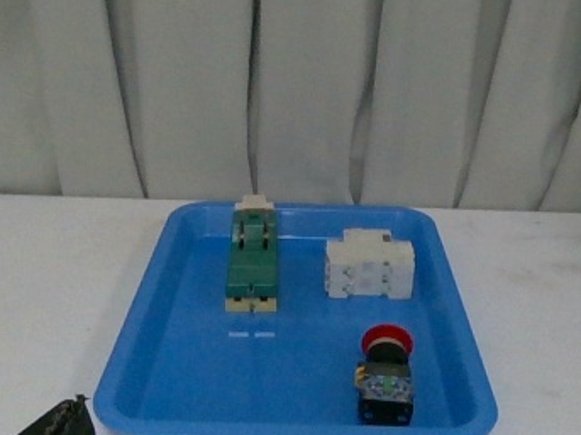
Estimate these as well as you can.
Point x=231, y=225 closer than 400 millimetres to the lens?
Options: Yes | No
No
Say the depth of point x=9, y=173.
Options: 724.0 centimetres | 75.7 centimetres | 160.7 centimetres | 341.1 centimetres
75.7 centimetres
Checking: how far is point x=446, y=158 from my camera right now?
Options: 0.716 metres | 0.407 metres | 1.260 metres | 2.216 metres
0.716 metres
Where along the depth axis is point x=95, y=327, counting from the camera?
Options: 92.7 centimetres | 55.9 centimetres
55.9 centimetres
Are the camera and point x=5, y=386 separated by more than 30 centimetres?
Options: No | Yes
Yes
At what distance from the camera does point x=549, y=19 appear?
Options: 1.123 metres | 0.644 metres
0.644 metres
